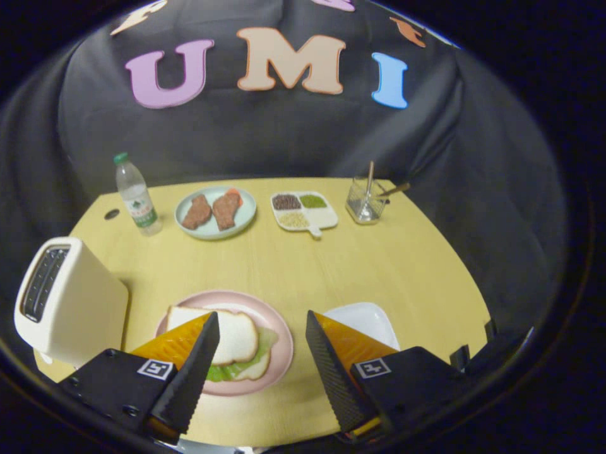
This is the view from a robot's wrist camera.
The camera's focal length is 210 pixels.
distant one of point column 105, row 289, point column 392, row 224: point column 392, row 224
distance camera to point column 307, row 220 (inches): 20
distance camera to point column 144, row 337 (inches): 9
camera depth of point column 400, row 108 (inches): 26
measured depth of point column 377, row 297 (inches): 15
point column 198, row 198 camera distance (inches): 20
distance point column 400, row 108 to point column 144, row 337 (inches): 45
